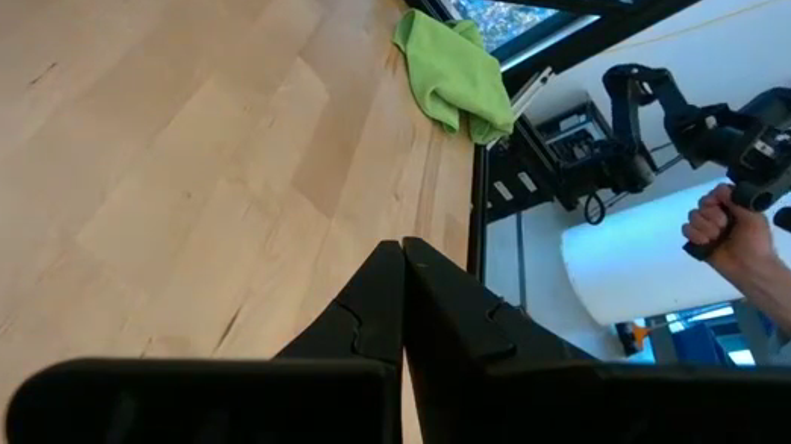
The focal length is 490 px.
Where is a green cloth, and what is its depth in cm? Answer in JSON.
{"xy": [453, 70], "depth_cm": 67.2}
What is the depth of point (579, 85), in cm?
356.2
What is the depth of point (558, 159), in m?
0.93
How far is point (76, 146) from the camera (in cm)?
27.3
